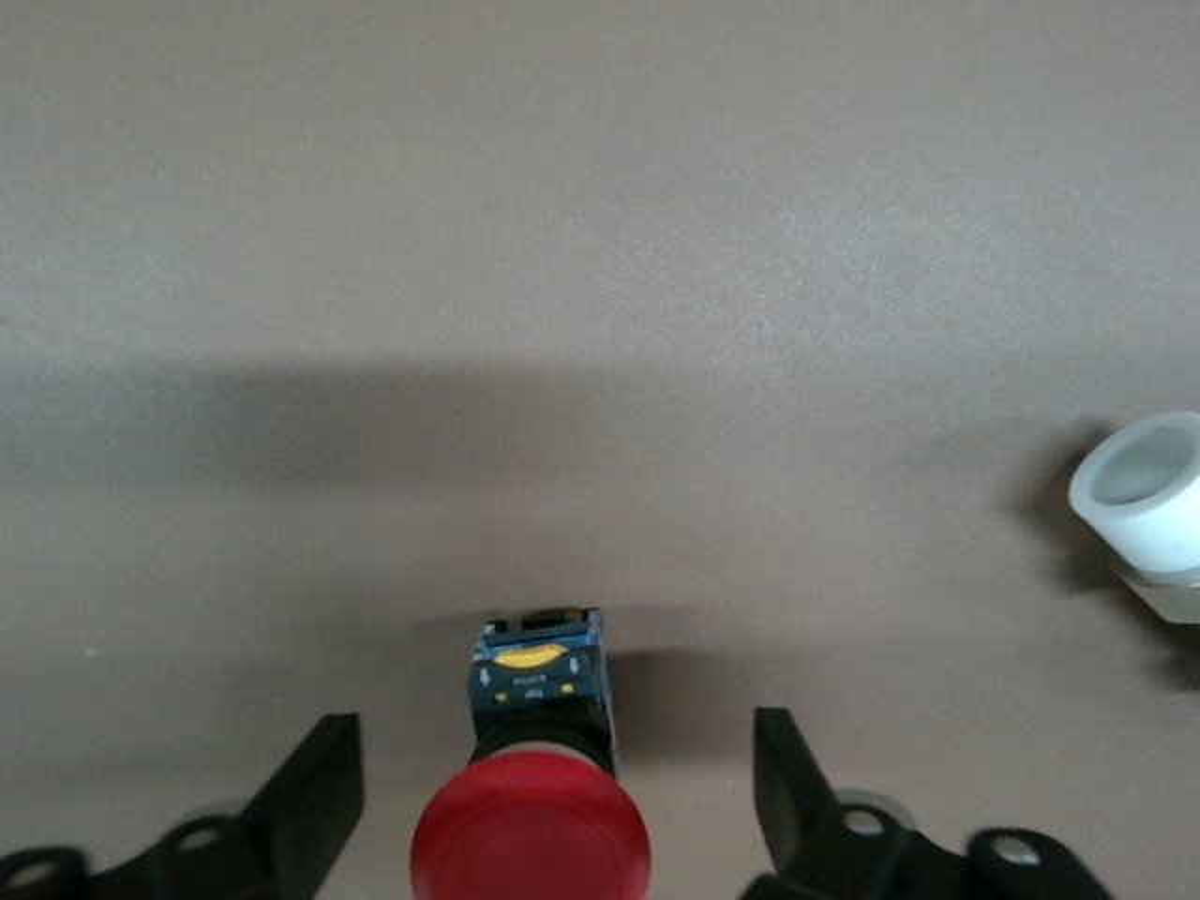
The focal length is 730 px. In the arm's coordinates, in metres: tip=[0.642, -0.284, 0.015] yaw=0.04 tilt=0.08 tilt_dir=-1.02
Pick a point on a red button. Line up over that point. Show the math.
Red button: pixel (533, 846)
Going straight down, the gripper lands at: (560, 732)
Gap right in the picture: about -0.003 m
Gap up in the picture: about 0.008 m (as if seen from straight overhead; perspective puts the point's pixel below the landing spot)
Picture right, in the arm's axes = (cos(yaw), sin(yaw)) = (cos(0.04), sin(0.04)) = (0.999, 0.040)
Picture up, in the arm's axes = (-sin(yaw), cos(yaw)) = (-0.040, 0.999)
Move = gap right * picture right + gap up * picture up = -0.003 * (0.999, 0.040) + 0.008 * (-0.040, 0.999) = (-0.003, 0.008) m
Target = tip + move = (0.642, -0.284) + (-0.003, 0.008) = (0.639, -0.276) m
Distance to move = sqrt((-0.003)^2 + 0.008^2) = 0.009 m
Lined up already (within 0.02 m)? 0.009 < 0.02, so yes
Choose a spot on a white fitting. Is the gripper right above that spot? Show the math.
White fitting: pixel (1142, 497)
Going straight down, the gripper lands at: (560, 732)
Gap right in the picture: about 0.131 m
Gap up in the picture: about 0.051 m
Picture right, in the arm's axes = (cos(yaw), sin(yaw)) = (cos(0.04), sin(0.04)) = (0.999, 0.040)
Picture up, in the arm's axes = (-sin(yaw), cos(yaw)) = (-0.040, 0.999)
Move = gap right * picture right + gap up * picture up = 0.131 * (0.999, 0.040) + 0.051 * (-0.040, 0.999) = (0.129, 0.056) m
Target = tip + move = (0.642, -0.284) + (0.129, 0.056) = (0.771, -0.228) m
Distance to move = sqrt(0.129^2 + 0.056^2) = 0.141 m
Lined up (within 0.02 m)? 0.141 >= 0.02, so no
